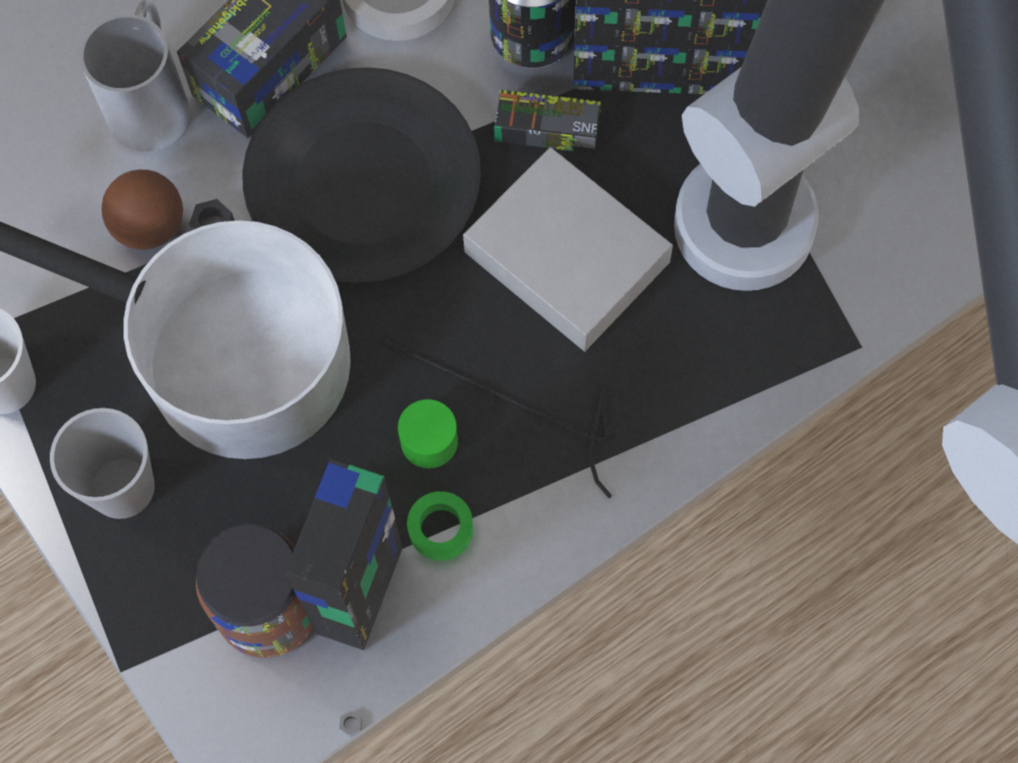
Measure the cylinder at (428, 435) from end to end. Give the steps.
True size ≈ 5.5 cm
Opposite edges: (421, 400), (435, 467)
Size in pixels = sqrt((435 - 421)^2 + (467 - 400)^2) = 68 px
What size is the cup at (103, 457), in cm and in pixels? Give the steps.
True size ≈ 8.8 cm
Opposite edges: (58, 430), (154, 488)
Size in pixels = sqrt((154 - 58)^2 + (488 - 430)^2) = 112 px
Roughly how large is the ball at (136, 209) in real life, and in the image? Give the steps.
True size ≈ 6.6 cm
Opposite edges: (101, 209), (182, 209)
Size in pixels = 182 - 101 = 81 px
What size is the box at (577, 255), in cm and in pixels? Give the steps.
True size ≈ 13.9 cm
Opposite edges: (503, 194), (632, 301)
Size in pixels = sqrt((632 - 503)^2 + (301 - 194)^2) = 168 px
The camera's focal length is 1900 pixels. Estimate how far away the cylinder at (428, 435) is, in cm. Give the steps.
Distance from the camera = focal length * true size / size in pixels = 1900 * 5.5 / 68 = 153.7 cm
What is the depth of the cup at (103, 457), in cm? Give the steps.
Distance from the camera = focal length * true size / size in pixels = 1900 * 8.8 / 112 = 149.3 cm
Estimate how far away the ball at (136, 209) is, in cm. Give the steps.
Distance from the camera = focal length * true size / size in pixels = 1900 * 6.6 / 81 = 154.8 cm
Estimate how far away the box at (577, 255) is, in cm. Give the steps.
Distance from the camera = focal length * true size / size in pixels = 1900 * 13.9 / 168 = 157.2 cm
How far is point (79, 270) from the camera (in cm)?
148.1
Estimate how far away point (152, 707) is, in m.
1.466
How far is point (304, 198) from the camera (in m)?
1.607
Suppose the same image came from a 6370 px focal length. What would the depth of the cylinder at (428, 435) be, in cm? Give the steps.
Distance from the camera = focal length * true size / size in pixels = 6370 * 5.5 / 68 = 515.2 cm
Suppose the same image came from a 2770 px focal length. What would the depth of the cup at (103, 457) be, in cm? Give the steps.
Distance from the camera = focal length * true size / size in pixels = 2770 * 8.8 / 112 = 217.6 cm
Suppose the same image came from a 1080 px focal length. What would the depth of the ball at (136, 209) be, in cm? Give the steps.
Distance from the camera = focal length * true size / size in pixels = 1080 * 6.6 / 81 = 88.0 cm
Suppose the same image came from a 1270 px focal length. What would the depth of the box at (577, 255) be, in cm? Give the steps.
Distance from the camera = focal length * true size / size in pixels = 1270 * 13.9 / 168 = 105.1 cm
